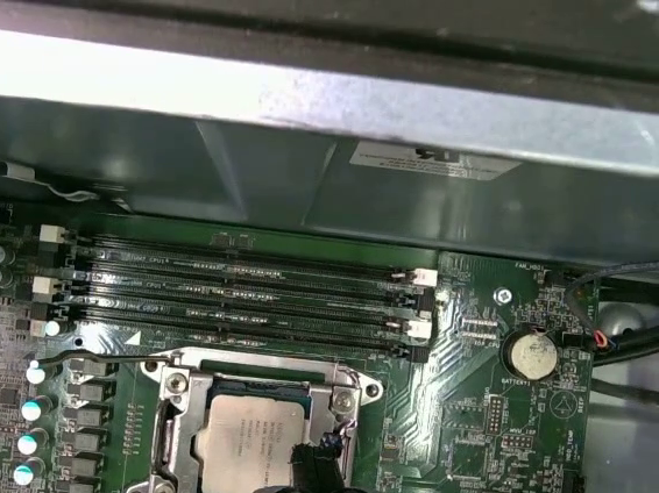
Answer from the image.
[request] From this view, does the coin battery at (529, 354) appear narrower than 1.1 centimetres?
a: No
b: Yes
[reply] a
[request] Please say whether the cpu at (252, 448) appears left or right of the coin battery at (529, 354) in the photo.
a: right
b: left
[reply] b
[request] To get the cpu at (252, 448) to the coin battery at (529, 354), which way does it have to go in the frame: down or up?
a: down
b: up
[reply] b
